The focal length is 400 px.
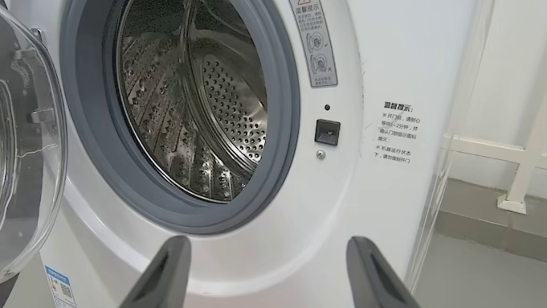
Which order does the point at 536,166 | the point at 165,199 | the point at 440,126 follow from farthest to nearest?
the point at 536,166 → the point at 165,199 → the point at 440,126

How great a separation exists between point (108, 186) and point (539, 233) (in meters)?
1.095

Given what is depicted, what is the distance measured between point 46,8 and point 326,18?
37.1 centimetres

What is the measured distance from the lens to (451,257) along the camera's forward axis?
41.27 inches

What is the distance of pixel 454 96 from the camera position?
0.311 m

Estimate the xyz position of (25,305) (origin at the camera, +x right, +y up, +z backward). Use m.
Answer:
(-0.530, -0.319, -0.774)

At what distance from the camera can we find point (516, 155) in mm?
1166

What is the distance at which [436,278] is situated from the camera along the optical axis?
37.61 inches

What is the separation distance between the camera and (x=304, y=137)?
0.390m

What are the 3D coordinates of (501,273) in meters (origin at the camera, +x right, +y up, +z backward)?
(0.583, -0.304, -1.004)

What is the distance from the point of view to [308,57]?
0.368 m

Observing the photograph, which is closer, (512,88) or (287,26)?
(287,26)

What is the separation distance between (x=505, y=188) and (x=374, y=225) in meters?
1.129

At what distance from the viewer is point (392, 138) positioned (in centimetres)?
33.3

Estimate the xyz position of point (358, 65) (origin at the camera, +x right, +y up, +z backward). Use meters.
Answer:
(0.068, 0.071, -0.342)

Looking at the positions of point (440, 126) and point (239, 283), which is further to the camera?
point (239, 283)

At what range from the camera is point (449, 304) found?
2.835 feet

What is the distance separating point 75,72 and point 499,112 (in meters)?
1.205

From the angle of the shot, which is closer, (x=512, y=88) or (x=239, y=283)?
(x=239, y=283)

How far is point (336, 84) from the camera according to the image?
36.2 centimetres

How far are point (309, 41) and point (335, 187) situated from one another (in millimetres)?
134

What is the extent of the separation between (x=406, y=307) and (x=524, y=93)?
4.478 ft

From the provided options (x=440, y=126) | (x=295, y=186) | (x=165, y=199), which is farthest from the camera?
(x=165, y=199)
